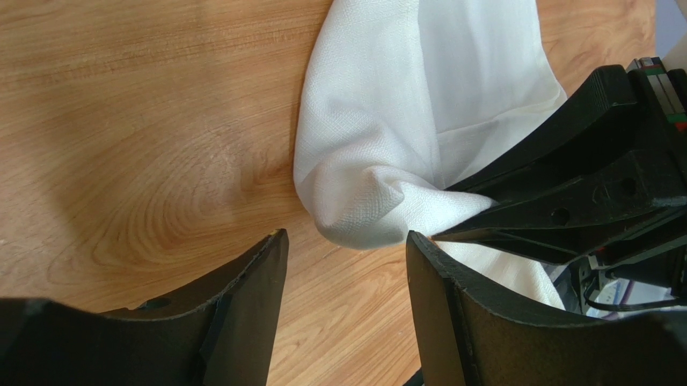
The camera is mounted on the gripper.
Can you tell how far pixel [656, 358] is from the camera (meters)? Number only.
0.033
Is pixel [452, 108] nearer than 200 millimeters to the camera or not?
No
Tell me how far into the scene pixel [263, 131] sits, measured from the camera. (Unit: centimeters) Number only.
16.4
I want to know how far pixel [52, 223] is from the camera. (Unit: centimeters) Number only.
12.1
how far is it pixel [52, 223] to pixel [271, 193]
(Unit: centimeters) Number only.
8.3
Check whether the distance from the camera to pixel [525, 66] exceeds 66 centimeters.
No
